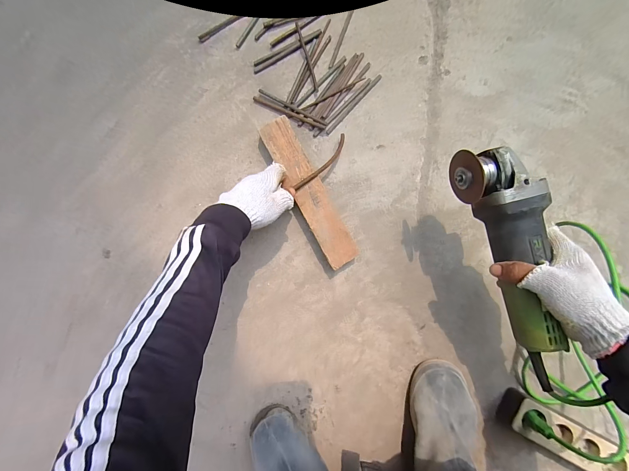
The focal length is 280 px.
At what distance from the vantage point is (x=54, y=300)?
1.720ft

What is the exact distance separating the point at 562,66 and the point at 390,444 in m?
0.766

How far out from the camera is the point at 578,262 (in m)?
0.327

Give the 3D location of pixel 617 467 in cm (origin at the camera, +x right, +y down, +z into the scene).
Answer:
(48.3, 37.0, 45.2)

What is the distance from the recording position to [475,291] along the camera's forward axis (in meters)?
0.509

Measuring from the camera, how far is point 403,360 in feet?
1.648

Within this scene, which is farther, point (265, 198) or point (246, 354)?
point (246, 354)

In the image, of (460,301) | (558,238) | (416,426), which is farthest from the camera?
(460,301)

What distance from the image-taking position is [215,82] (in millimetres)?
538

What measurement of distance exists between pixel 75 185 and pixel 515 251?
73.5 cm

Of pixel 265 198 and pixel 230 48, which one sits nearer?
pixel 265 198

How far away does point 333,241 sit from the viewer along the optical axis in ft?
1.563

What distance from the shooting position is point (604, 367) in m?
0.319

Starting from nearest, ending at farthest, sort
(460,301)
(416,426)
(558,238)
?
(558,238) < (416,426) < (460,301)

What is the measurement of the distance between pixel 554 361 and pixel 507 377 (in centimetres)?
8.6

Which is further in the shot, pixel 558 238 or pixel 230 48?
pixel 230 48

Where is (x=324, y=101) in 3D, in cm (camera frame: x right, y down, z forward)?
(1.8, -25.0, 52.7)

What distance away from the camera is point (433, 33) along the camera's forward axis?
548 millimetres

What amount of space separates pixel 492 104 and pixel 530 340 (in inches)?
16.37

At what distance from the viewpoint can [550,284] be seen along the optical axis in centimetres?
31.5

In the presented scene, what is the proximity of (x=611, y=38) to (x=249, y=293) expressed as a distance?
32.37 inches

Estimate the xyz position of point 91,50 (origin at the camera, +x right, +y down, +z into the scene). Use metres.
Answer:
(-0.432, -0.359, 0.549)

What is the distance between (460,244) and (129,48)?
0.729 metres
